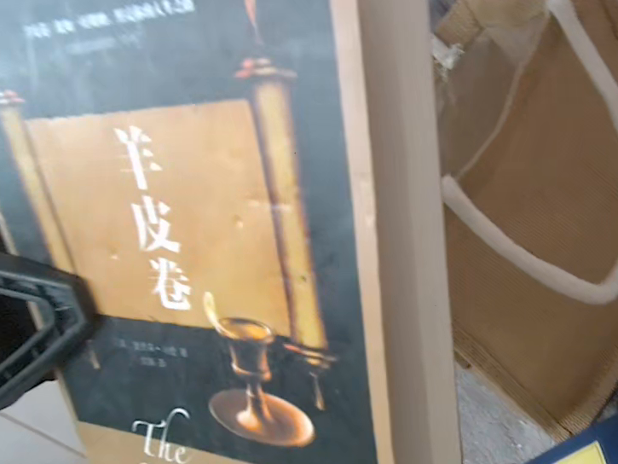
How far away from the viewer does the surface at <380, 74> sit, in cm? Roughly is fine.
about 13 cm
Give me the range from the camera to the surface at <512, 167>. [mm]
about 360 mm
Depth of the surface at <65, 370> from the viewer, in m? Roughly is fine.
about 0.22 m
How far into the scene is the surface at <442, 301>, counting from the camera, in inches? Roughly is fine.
about 6 in
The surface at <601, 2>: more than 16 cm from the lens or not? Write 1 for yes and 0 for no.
1
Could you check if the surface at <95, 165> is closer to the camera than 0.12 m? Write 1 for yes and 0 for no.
0
